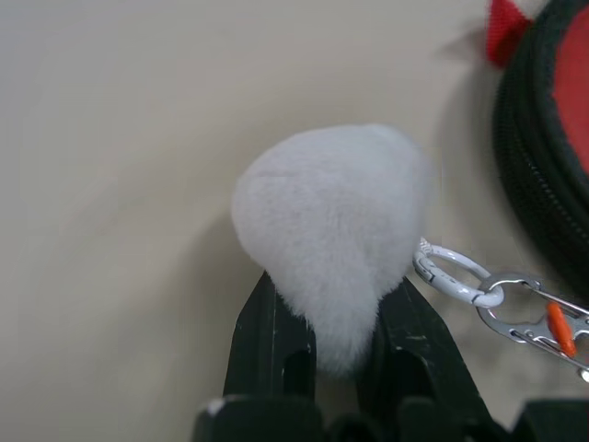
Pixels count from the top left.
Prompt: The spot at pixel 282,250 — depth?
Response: Around 6.7 centimeters

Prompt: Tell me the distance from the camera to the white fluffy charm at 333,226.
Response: Around 6.6 centimeters

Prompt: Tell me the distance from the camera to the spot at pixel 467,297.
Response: Around 7.9 centimeters

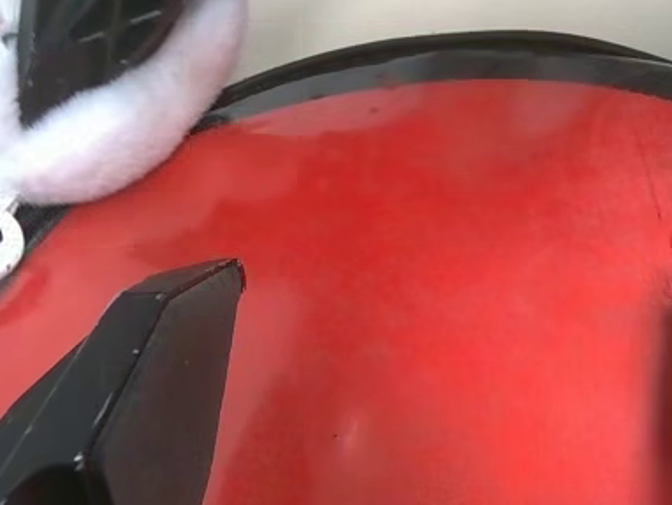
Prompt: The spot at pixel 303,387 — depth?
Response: Around 11.3 centimeters

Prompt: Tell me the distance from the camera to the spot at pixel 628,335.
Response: Around 10.2 centimeters

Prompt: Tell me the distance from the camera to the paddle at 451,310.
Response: Around 11.4 centimeters

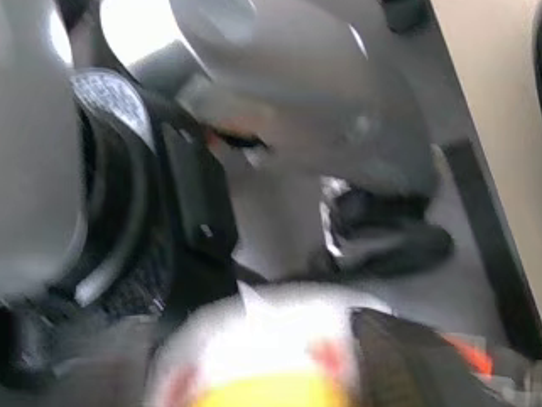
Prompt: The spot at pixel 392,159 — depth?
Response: Around 54.2 centimeters

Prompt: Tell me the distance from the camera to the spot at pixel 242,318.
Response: Around 9.8 centimeters

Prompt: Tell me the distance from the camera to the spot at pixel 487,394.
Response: Around 7.6 centimeters

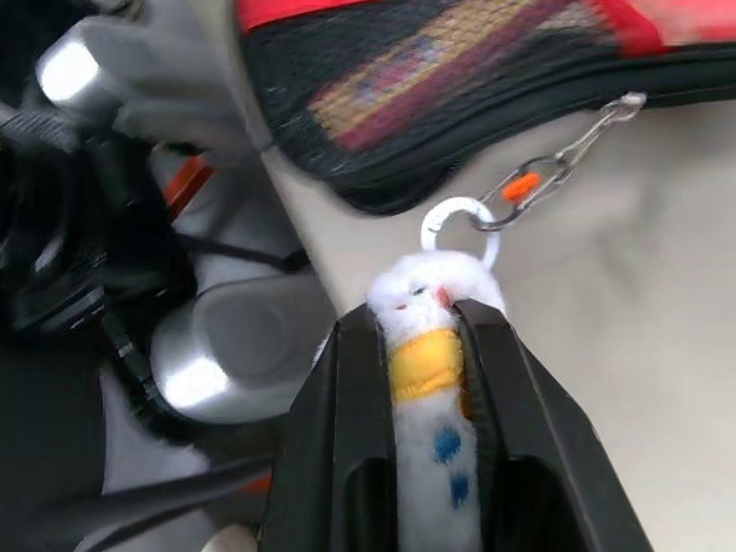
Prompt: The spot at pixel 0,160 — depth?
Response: Around 24.8 centimeters

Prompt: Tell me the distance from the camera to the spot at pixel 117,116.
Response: Around 39.2 centimeters

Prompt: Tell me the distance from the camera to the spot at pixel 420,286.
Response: Around 9.3 centimeters

